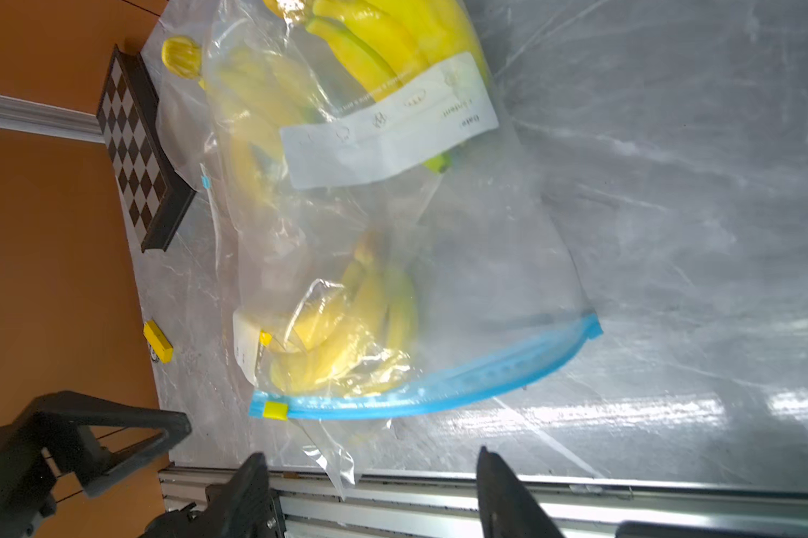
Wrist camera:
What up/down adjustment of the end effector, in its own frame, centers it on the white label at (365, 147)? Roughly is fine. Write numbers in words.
Five centimetres up.
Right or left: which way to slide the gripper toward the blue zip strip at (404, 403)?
Right.
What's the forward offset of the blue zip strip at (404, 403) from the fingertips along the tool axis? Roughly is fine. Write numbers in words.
Eight centimetres.
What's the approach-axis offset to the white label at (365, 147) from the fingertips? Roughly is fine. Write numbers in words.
Nineteen centimetres.
